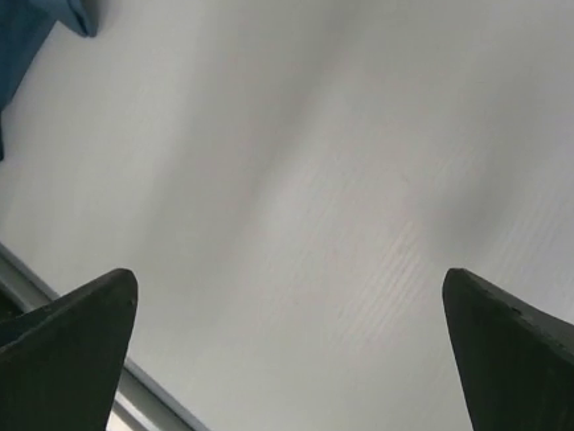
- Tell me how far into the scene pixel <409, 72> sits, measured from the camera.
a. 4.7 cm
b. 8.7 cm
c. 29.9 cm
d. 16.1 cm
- c
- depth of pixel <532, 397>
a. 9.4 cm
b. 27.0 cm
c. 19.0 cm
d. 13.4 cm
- a
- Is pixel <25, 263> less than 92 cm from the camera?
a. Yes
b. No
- a
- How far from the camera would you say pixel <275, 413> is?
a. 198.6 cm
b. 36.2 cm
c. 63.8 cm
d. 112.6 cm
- b
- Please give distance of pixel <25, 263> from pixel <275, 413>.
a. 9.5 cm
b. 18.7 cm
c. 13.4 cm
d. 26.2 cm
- d
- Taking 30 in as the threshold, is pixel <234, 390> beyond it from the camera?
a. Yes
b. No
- b
